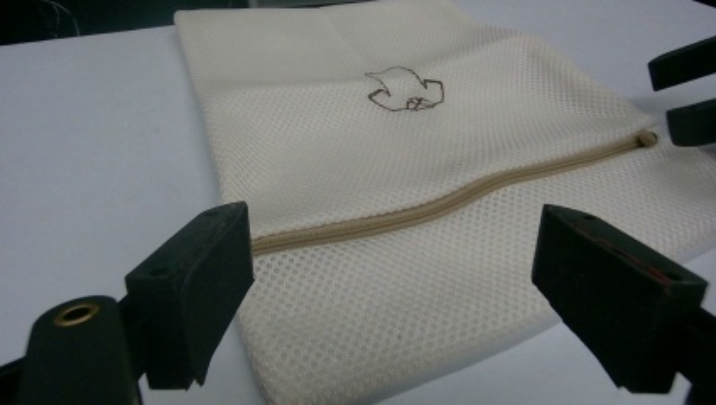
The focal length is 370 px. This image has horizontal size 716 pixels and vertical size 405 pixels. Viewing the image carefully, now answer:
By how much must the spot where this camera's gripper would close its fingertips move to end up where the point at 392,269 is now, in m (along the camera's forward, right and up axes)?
(0.066, 0.007, -0.025)

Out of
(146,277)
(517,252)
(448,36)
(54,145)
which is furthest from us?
(448,36)

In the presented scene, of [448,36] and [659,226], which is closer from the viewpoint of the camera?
[659,226]

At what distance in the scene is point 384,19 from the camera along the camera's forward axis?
0.384 metres

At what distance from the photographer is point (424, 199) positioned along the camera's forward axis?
0.691ft

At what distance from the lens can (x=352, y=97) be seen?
0.280 meters

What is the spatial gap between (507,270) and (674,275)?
12.0 cm

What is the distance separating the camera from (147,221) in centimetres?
19.9

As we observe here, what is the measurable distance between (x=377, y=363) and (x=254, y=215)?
10.0cm

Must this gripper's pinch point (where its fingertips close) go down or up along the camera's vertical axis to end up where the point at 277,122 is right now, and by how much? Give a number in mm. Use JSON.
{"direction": "up", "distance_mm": 64}

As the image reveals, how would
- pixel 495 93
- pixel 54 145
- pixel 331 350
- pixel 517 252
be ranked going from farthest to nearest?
pixel 495 93 → pixel 54 145 → pixel 517 252 → pixel 331 350

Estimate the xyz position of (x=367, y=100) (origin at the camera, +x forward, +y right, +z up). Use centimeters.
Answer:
(27.8, 0.7, 7.8)

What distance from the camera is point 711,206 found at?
21.5cm

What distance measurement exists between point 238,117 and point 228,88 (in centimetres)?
4.0

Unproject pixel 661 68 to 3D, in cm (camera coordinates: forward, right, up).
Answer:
(26.5, 22.0, 9.8)

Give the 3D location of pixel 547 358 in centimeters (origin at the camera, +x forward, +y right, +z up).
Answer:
(16.1, 8.4, -6.9)

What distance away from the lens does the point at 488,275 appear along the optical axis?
179mm

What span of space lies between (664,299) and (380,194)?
15.5cm

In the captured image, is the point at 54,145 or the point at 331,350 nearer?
the point at 331,350

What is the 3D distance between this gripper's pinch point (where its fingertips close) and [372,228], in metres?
0.082

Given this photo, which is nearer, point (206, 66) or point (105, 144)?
point (105, 144)

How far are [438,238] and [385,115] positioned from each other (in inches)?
4.38

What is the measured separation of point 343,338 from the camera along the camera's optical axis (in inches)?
6.08

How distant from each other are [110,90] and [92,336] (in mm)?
288

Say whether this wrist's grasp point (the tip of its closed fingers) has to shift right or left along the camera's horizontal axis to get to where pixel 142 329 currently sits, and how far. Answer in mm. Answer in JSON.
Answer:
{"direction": "left", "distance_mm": 47}

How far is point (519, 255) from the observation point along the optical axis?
18.8cm

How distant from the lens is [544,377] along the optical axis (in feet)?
0.511
